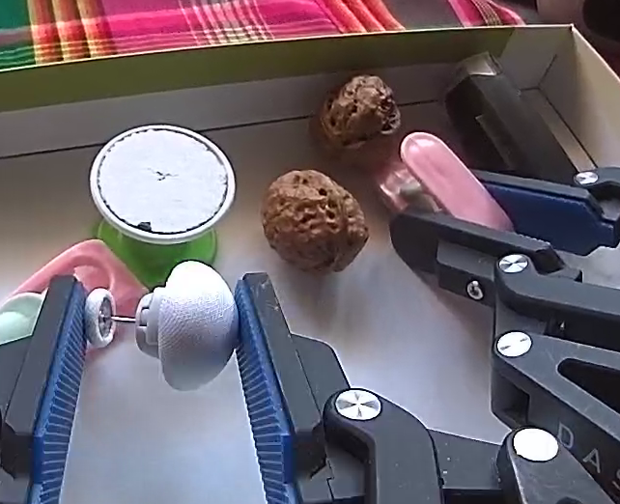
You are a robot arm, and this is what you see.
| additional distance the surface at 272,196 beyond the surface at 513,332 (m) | 0.037 |
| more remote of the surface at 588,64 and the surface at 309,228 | surface at 588,64 |
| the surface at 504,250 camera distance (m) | 0.146 |
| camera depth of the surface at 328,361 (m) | 0.100 |
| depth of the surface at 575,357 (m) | 0.109 |
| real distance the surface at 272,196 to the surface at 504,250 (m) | 0.062 |
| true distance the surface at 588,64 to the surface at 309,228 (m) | 0.149 |
